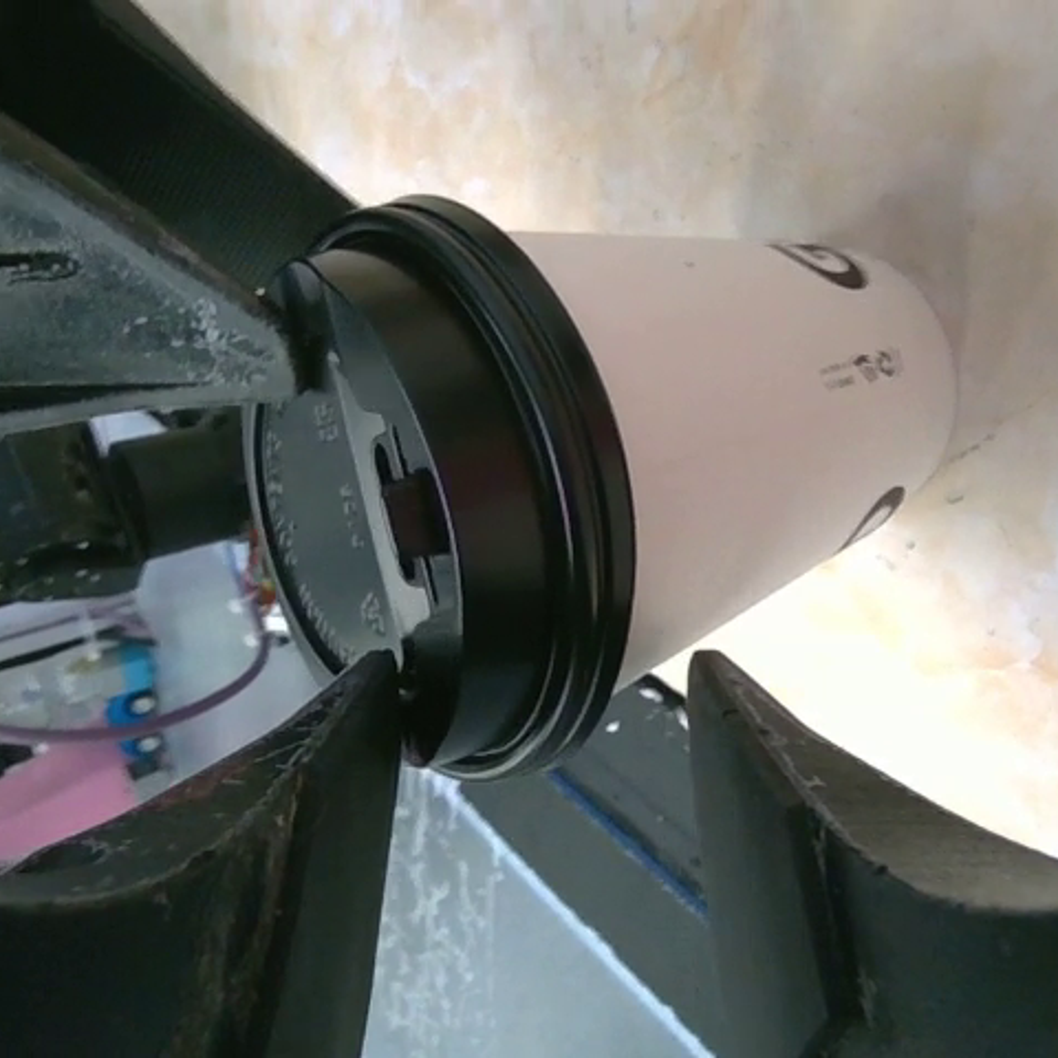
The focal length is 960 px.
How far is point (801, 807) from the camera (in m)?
0.087
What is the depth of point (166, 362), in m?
0.144
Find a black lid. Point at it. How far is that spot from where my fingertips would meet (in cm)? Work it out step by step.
Where the fingertips would meet: at (550, 667), depth ~ 14.9 cm
Black lid: at (448, 430), depth ~ 11.2 cm
Forward = object depth - fingertip depth = 11.2 - 14.9 = -3.7 cm
Right of the fingertips ~ -1.1 cm
Down from the fingertips ~ -3.3 cm
Straight-line distance = sqrt(forward**2 + right**2 + down**2) = sqrt((-3.7)**2 + (-1.1)**2 + (-3.3)**2) = 5.1 cm
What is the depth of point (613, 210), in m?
0.253
